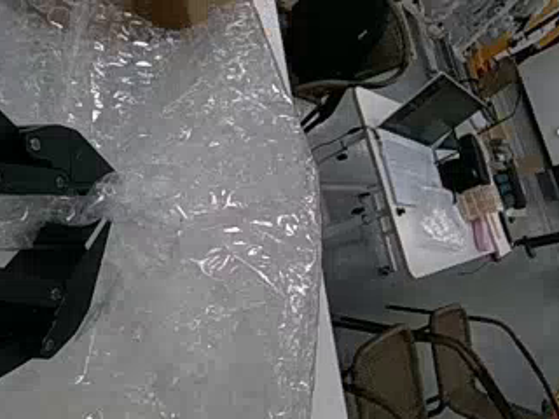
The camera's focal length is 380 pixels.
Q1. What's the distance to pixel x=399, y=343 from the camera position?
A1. 4.7 ft

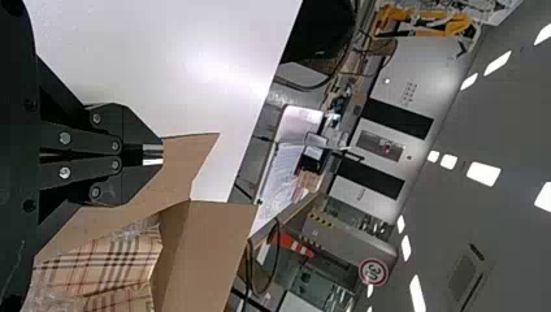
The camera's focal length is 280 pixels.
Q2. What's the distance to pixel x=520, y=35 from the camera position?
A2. 18.5 ft

